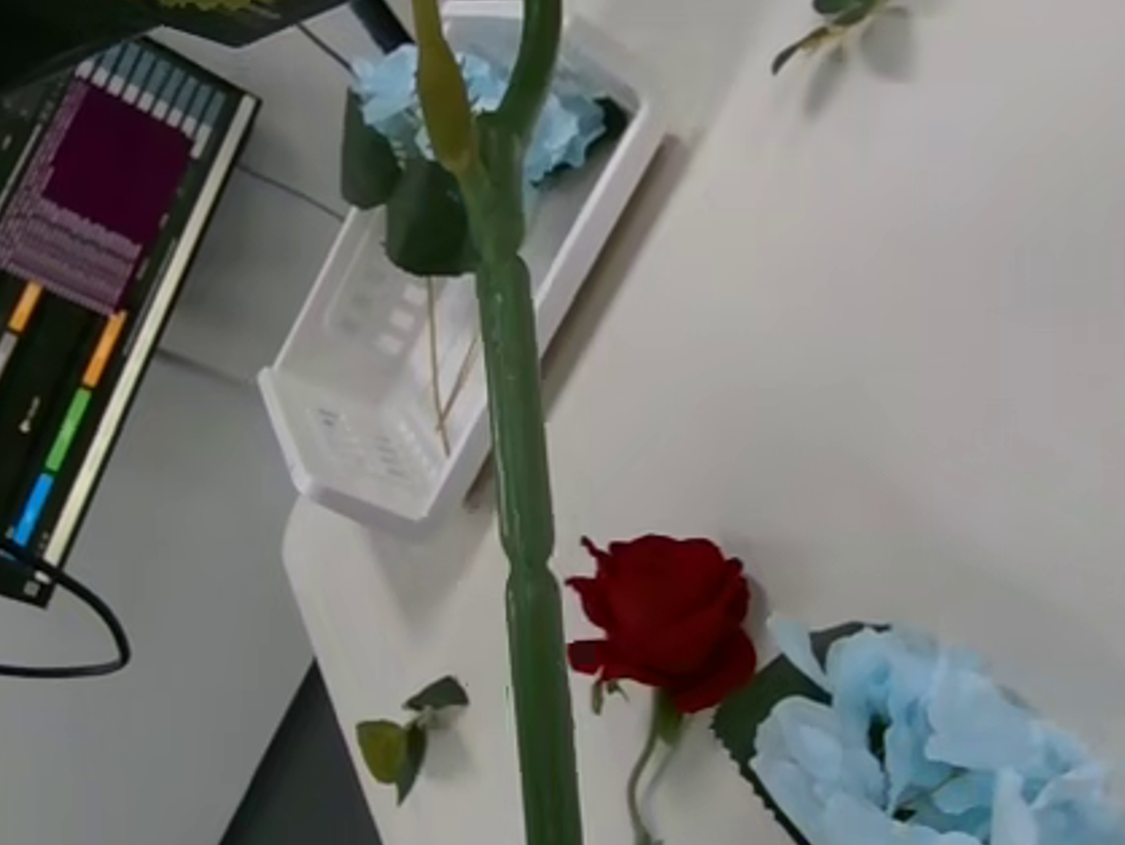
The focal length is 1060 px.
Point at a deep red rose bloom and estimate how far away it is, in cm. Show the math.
Location: (684, 622)
Edge pixels: (662, 536), (662, 687)
Size in pixels = 687 - 536 = 151 px
Actual size ~ 7.0 cm
Distance = focal length * actual size / size in pixels = 1060 * 7.0 / 151 = 49.1 cm
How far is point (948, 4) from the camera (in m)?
0.538
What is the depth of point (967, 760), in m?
0.318
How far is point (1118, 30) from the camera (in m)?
0.442
